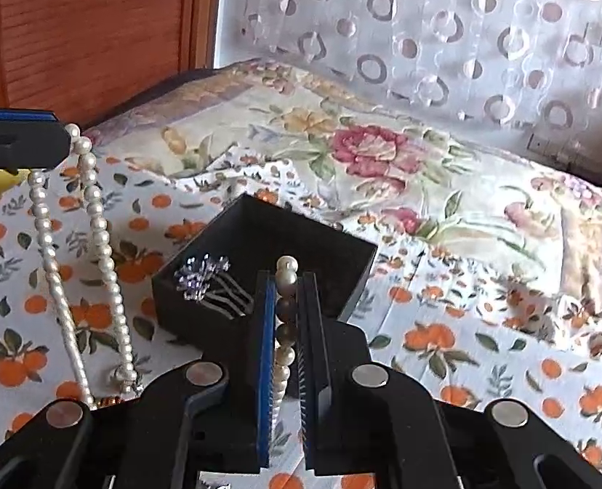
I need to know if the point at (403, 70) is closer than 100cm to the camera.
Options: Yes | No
No
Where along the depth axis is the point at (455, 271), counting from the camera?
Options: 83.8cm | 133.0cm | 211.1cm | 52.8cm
83.8cm
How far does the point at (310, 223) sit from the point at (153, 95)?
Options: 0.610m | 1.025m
1.025m
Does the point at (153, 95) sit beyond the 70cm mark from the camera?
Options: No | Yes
Yes
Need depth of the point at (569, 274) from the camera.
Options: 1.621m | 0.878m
0.878m
